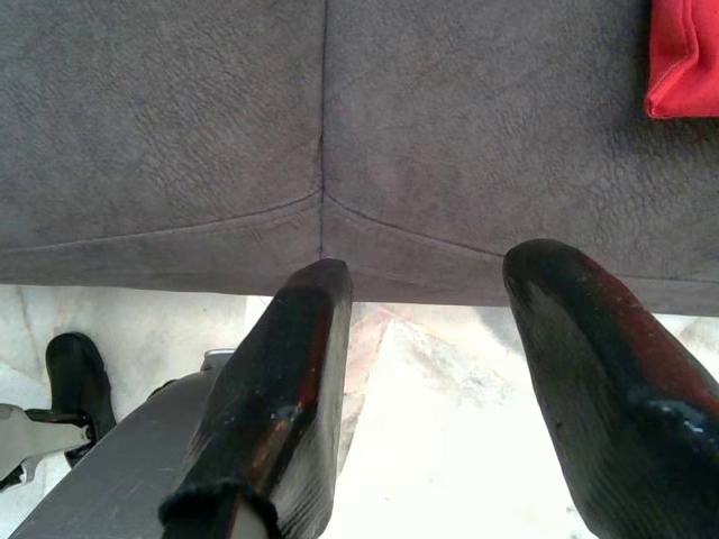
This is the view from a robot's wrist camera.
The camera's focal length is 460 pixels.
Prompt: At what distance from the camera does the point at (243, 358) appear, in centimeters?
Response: 6.2

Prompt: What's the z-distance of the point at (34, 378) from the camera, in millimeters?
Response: 629

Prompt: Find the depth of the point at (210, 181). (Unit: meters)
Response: 0.215

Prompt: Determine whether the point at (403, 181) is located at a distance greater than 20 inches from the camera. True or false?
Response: false

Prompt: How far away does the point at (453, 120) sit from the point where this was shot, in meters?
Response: 0.210

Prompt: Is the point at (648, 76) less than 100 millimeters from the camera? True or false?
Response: false

